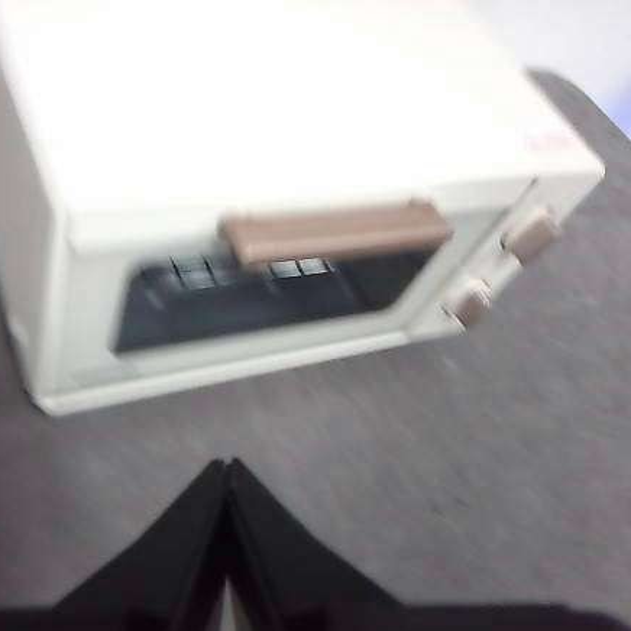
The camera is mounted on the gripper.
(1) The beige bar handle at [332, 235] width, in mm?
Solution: 26 mm or so.
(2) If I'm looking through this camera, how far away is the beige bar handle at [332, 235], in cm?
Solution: The beige bar handle at [332, 235] sits about 34.3 cm away.
